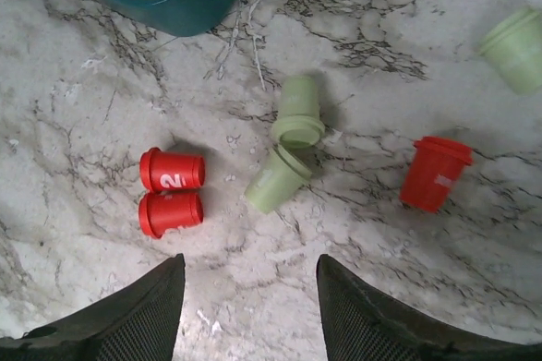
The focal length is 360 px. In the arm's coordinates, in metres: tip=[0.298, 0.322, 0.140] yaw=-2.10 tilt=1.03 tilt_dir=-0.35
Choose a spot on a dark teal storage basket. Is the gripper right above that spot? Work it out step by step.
Dark teal storage basket: pixel (174, 17)
Spot straight below the gripper: (295, 268)
Gap right in the picture ≈ -0.074 m
Gap up in the picture ≈ 0.177 m
Picture right, in the arm's axes = (cos(yaw), sin(yaw)) = (cos(-2.10), sin(-2.10)) = (-0.505, -0.863)
Picture up, in the arm's axes = (-sin(yaw), cos(yaw)) = (0.863, -0.505)
Move = gap right × picture right + gap up × picture up = -0.074 × (-0.505, -0.863) + 0.177 × (0.863, -0.505) = (0.190, -0.026) m
Goal = tip + move = (0.298, 0.322) + (0.190, -0.026) = (0.488, 0.296) m
Distance to move = √(0.190² + (-0.026)²) = 0.192 m
Lined up (within 0.02 m)? 0.192 ≥ 0.02, so no
